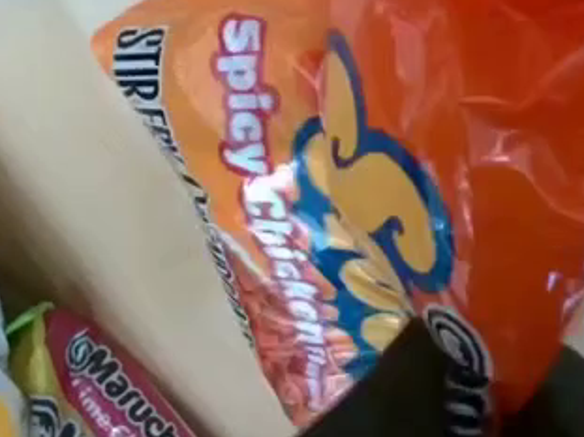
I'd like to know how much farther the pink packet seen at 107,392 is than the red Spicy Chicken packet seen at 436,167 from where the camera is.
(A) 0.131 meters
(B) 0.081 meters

(A) 0.131 meters

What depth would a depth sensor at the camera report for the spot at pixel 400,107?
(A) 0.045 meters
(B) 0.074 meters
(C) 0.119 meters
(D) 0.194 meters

(B) 0.074 meters

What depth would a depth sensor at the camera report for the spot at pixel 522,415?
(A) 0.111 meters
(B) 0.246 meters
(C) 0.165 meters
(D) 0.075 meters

(D) 0.075 meters

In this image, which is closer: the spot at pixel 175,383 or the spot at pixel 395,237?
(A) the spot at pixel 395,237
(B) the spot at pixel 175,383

(A) the spot at pixel 395,237

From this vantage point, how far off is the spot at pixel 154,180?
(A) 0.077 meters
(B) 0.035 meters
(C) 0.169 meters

(C) 0.169 meters

